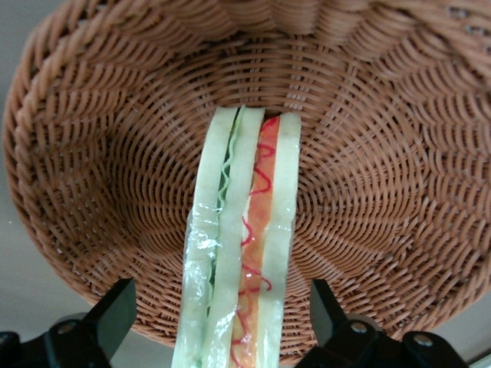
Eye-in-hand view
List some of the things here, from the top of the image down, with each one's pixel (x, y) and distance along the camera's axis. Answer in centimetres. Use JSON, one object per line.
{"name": "brown wicker basket", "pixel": [110, 105], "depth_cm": 17.2}
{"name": "plastic-wrapped sandwich", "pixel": [240, 228], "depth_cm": 14.2}

